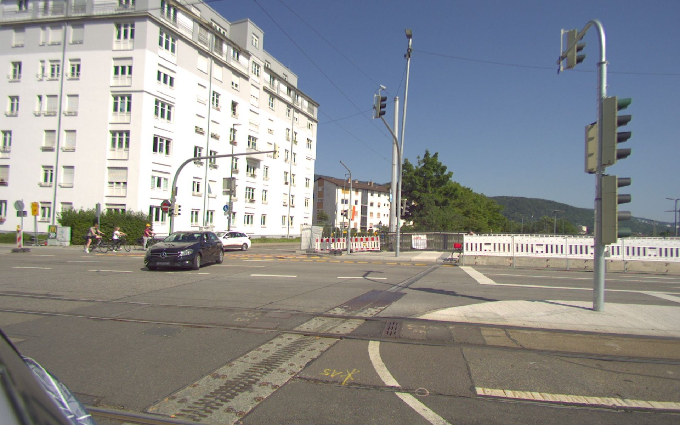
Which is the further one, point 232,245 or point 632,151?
point 232,245

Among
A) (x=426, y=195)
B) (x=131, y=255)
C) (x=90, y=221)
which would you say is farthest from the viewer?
(x=426, y=195)

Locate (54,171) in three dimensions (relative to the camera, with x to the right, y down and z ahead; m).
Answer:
(-22.59, -3.15, 28.44)

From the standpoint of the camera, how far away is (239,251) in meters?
25.3

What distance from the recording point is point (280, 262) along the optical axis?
18219 mm

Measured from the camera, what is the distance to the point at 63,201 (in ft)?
91.9

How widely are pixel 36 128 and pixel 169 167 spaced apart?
35.3 feet

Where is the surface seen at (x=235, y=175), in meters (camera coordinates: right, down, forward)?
(-10.53, -3.63, 37.37)

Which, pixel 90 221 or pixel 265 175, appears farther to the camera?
pixel 265 175

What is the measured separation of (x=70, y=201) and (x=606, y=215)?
110 ft

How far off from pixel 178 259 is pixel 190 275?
1075 millimetres

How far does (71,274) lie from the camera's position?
11.6 metres

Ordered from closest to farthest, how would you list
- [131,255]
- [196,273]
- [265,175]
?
1. [196,273]
2. [131,255]
3. [265,175]

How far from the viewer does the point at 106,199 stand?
1088 inches

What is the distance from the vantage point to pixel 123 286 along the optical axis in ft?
29.7

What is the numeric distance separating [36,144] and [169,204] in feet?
37.1

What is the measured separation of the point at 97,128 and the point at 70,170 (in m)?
4.01

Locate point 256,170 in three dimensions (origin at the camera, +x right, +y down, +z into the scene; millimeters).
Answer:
(-8988, -4493, 40542)

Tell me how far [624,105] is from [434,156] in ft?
115

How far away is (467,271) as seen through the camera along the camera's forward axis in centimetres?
1571

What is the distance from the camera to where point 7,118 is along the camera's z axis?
29.2 meters

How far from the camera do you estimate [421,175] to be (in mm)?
43637

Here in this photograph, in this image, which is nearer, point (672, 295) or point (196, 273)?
point (672, 295)
